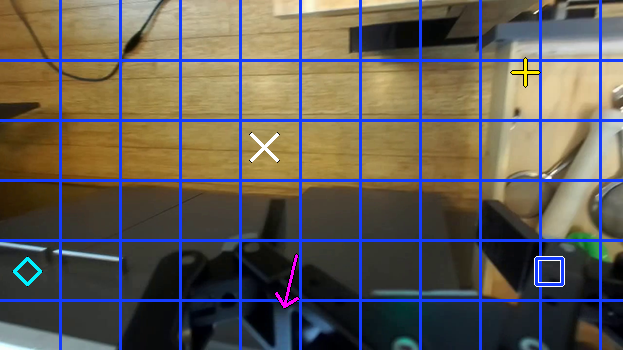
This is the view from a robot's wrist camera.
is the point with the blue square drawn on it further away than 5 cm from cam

Yes

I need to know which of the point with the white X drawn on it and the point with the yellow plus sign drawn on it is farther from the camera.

The point with the white X drawn on it

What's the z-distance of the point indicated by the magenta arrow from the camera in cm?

9.2 cm

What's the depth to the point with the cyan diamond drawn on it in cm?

70.6 cm

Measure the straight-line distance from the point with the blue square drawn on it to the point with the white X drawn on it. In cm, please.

125.1 cm

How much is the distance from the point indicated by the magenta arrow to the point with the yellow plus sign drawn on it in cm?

57.3 cm

